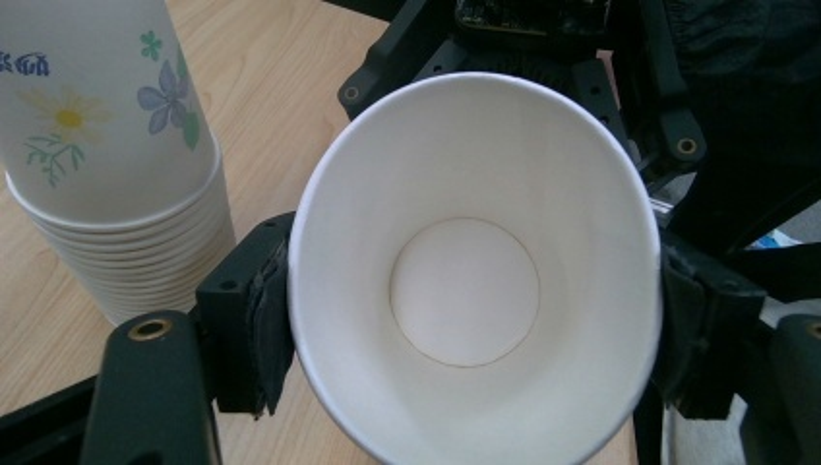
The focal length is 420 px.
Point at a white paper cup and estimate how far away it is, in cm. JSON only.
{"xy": [475, 254], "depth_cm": 13.4}
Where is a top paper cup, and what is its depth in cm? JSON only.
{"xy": [109, 154], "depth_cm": 13.1}
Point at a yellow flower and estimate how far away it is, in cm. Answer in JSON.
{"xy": [72, 113], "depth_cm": 12.0}
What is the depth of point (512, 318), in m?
0.128
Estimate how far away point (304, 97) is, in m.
0.367
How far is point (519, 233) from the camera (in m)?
0.127
